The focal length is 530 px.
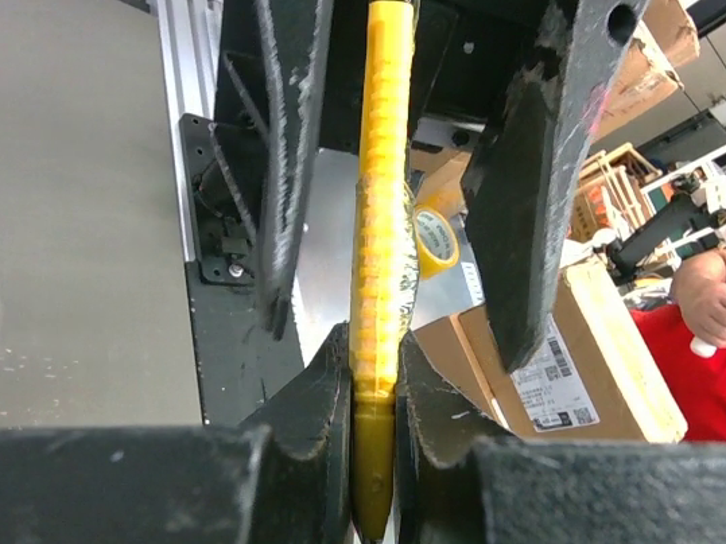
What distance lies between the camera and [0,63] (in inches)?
18.17

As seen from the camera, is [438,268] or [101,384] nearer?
[101,384]

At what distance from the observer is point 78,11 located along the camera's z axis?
0.544 meters

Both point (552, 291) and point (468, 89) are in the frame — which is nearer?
point (552, 291)

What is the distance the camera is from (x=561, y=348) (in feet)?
1.691

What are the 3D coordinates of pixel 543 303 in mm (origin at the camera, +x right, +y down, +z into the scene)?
(39, 7, 112)

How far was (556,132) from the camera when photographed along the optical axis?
0.375ft

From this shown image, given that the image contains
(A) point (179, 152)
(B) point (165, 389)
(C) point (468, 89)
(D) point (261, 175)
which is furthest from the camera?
(A) point (179, 152)

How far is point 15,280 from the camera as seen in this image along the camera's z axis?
396mm

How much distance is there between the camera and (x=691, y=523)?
30 mm

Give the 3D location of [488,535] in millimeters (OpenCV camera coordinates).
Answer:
(7, 15, 30)

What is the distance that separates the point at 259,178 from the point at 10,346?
335 mm

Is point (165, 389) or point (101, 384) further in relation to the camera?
point (165, 389)

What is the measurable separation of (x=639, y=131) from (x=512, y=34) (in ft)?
12.599

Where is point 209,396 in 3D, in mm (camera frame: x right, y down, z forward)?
(-134, 109, 461)

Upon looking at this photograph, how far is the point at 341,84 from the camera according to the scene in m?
0.152

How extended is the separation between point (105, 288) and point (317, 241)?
0.858 ft

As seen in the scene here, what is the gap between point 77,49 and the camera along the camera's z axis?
1.714 feet

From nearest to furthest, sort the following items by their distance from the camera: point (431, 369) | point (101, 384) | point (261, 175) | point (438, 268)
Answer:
point (431, 369) → point (261, 175) → point (101, 384) → point (438, 268)

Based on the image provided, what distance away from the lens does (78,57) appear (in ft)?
1.705

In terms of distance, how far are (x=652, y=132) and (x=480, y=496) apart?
3999 mm

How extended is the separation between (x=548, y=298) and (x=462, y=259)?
0.752 meters

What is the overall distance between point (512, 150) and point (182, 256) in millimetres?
428
